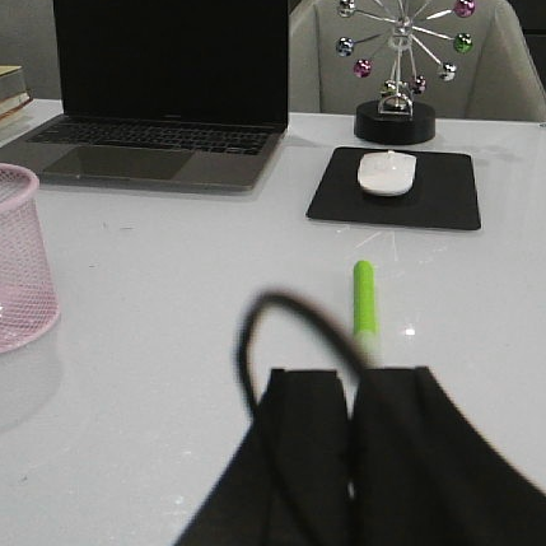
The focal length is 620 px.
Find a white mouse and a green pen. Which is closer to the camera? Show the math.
White mouse: at (387, 171), depth ~ 64.3 cm
Green pen: at (364, 273), depth ~ 47.3 cm
Compare the depths: 47.3 < 64.3
Closer to the camera: green pen
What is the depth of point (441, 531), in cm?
7.6
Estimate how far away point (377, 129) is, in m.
0.78
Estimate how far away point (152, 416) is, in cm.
35.7
